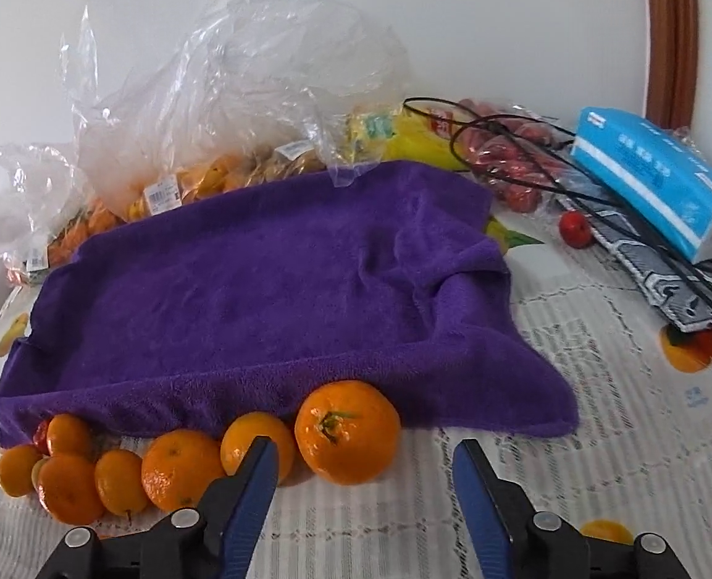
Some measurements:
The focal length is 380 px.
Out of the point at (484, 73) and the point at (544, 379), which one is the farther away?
point at (484, 73)
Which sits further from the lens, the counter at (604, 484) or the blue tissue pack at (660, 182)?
blue tissue pack
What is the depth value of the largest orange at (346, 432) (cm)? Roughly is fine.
14
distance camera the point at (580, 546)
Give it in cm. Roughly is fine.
6
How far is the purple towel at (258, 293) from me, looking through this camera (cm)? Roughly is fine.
26
